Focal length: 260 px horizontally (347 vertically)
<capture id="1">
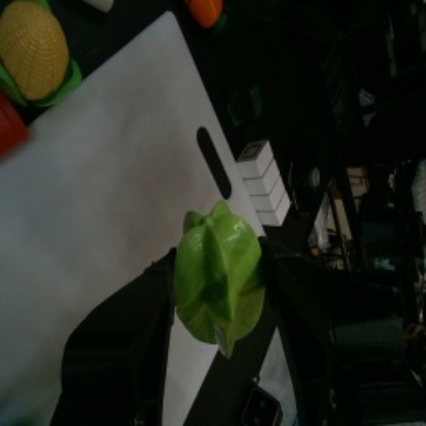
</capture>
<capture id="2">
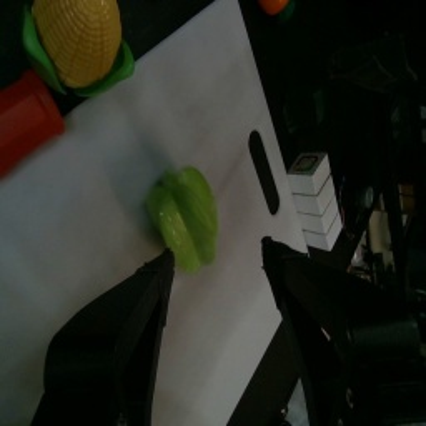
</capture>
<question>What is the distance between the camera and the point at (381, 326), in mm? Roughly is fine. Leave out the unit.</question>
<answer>72</answer>
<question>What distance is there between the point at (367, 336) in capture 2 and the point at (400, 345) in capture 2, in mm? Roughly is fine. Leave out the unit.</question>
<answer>10</answer>
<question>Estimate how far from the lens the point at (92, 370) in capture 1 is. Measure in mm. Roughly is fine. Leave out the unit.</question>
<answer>69</answer>
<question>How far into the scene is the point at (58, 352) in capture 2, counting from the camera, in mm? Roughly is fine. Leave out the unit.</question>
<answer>70</answer>
